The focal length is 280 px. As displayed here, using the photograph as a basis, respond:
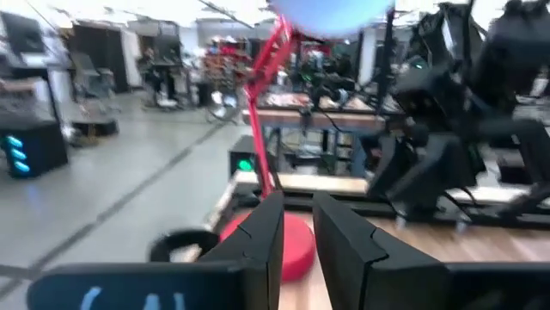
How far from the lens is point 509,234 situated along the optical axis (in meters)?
0.490

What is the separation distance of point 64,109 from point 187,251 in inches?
173.66

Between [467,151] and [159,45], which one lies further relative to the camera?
[159,45]

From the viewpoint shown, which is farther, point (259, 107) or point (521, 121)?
point (259, 107)

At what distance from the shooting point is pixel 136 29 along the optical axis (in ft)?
15.115

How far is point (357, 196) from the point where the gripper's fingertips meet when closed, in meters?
0.496

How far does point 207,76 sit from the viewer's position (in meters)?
4.986

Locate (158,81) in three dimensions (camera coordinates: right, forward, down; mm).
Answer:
(-2106, 4930, -1355)

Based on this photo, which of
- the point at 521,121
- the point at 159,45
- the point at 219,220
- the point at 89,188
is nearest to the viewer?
the point at 521,121

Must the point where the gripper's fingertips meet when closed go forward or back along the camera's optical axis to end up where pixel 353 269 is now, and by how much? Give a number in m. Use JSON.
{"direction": "back", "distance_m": 0.043}

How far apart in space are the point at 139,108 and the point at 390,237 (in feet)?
18.856

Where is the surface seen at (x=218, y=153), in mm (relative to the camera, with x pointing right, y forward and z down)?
(-674, 3227, -46)

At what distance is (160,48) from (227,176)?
332.4 cm

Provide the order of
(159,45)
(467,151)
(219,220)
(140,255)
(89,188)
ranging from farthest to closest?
1. (159,45)
2. (89,188)
3. (140,255)
4. (219,220)
5. (467,151)

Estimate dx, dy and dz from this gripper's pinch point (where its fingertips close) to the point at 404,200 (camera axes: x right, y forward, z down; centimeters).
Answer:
(10.8, 14.8, 2.0)

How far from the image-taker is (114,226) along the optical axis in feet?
6.116

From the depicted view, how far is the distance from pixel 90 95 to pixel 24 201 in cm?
247.6

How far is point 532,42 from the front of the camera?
247 mm

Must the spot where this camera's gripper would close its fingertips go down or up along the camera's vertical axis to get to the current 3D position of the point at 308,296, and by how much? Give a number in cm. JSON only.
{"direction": "down", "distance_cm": 15.5}

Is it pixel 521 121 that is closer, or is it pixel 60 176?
pixel 521 121

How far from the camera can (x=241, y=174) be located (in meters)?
0.695

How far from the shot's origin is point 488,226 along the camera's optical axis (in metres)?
0.511

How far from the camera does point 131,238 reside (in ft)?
5.719

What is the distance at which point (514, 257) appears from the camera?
0.430 m

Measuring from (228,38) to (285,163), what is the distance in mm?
3337

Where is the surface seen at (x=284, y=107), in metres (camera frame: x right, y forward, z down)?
(0.042, 1.675, -0.302)

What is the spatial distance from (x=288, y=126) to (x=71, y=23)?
162.39 inches
